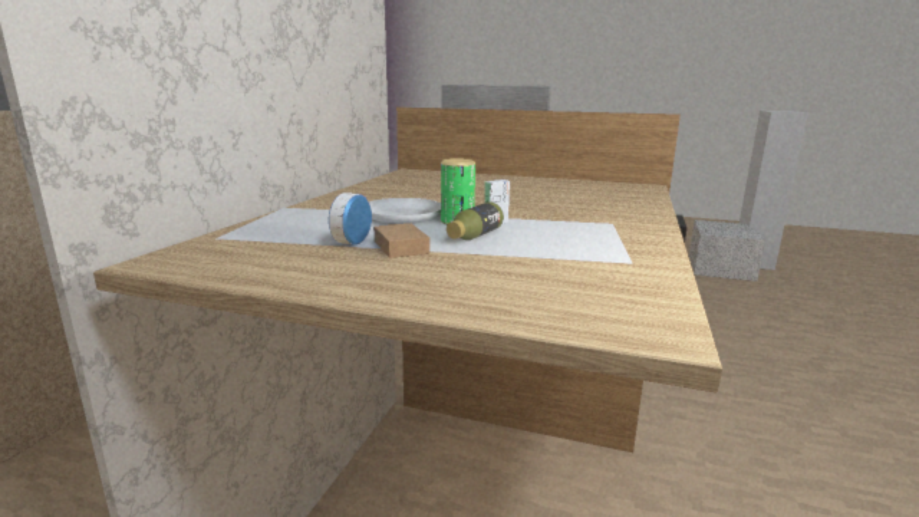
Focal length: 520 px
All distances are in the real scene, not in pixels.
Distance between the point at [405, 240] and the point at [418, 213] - 29.1cm
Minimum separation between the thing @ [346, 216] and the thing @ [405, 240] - 1.3cm
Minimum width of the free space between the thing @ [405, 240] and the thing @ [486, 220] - 4.3cm
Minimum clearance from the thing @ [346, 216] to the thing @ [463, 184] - 15.7cm
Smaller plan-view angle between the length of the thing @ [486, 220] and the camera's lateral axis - 58°
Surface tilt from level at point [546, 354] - 90°
